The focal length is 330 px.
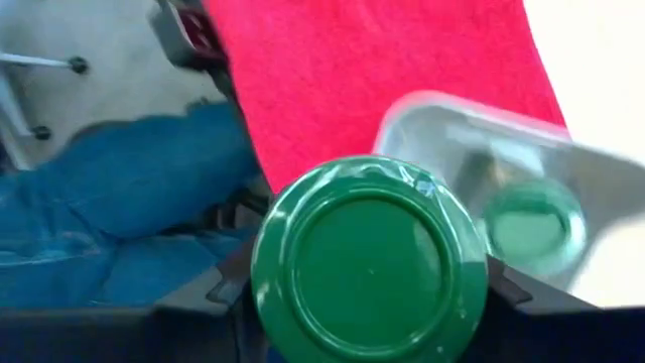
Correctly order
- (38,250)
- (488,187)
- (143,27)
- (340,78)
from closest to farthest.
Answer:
1. (488,187)
2. (340,78)
3. (38,250)
4. (143,27)

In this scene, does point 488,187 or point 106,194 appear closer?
point 488,187

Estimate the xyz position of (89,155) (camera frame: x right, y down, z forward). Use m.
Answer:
(-0.409, -0.043, 0.571)

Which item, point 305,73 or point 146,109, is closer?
point 305,73

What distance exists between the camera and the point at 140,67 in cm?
128.3

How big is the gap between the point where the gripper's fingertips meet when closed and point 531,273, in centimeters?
9.9

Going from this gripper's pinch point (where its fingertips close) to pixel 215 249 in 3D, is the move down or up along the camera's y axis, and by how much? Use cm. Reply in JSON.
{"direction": "down", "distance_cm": 11.9}

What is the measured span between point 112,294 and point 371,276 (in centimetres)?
65.1

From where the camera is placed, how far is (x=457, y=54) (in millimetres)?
240

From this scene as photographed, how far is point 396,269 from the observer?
60 millimetres

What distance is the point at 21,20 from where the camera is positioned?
4.557 feet

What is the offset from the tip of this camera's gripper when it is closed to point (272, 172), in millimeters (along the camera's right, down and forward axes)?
(-54, -25, 179)

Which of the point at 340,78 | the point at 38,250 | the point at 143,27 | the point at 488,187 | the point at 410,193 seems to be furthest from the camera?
the point at 143,27

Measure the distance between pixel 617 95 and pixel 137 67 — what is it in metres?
1.471

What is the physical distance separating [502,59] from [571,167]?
0.100m

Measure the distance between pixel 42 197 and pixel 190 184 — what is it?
25.7 cm

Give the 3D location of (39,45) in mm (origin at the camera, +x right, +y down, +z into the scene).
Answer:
(-1243, -591, 1429)

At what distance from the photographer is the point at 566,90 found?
22.7cm

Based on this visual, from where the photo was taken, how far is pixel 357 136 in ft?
0.890

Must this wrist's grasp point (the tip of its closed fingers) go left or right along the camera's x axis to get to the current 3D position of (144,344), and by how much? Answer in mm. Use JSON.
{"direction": "left", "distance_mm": 30}

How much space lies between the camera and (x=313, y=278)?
61mm

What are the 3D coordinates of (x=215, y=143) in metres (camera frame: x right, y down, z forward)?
(-0.186, -0.064, 0.568)

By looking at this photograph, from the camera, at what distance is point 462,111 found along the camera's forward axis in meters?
0.176

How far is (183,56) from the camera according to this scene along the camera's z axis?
256 millimetres

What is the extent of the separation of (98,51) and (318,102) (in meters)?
1.481

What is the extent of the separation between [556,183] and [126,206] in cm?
61.3

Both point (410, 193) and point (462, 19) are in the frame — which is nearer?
point (410, 193)
